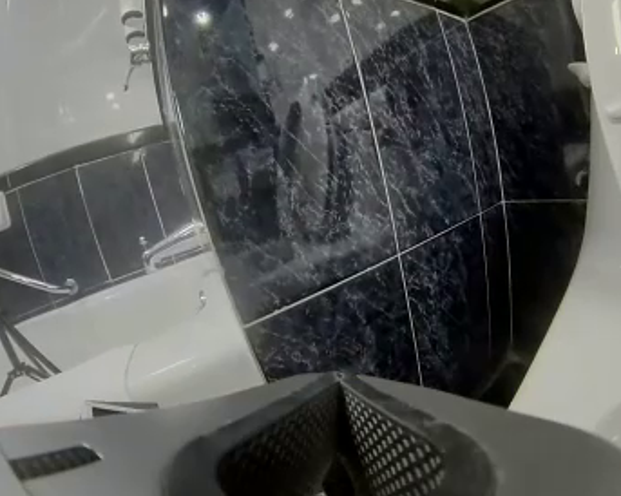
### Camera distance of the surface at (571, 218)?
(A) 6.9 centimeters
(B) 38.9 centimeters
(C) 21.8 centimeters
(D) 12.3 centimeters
B

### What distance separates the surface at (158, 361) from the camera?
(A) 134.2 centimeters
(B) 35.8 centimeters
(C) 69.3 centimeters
B

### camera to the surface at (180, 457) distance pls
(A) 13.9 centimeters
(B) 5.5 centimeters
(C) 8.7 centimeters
B

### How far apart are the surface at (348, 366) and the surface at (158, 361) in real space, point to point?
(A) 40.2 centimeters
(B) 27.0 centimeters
B

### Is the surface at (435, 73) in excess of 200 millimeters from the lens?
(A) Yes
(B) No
A

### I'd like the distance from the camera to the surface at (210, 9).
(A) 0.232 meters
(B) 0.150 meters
A

